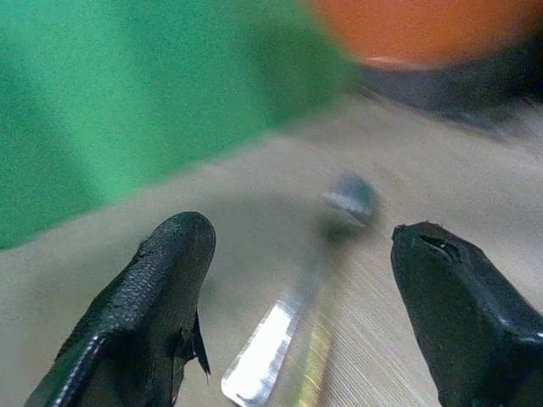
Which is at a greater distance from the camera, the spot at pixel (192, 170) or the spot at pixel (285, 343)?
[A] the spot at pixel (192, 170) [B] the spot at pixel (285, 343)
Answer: [A]
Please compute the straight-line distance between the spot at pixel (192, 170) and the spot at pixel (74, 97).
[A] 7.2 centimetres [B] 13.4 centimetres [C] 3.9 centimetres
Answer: [B]
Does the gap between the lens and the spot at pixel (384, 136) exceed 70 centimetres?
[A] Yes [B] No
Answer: [B]
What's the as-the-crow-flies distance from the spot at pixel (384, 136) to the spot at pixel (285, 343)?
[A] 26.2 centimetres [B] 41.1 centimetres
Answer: [A]
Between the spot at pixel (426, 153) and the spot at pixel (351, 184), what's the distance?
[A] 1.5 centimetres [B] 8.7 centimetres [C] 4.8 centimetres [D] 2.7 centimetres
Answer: [B]
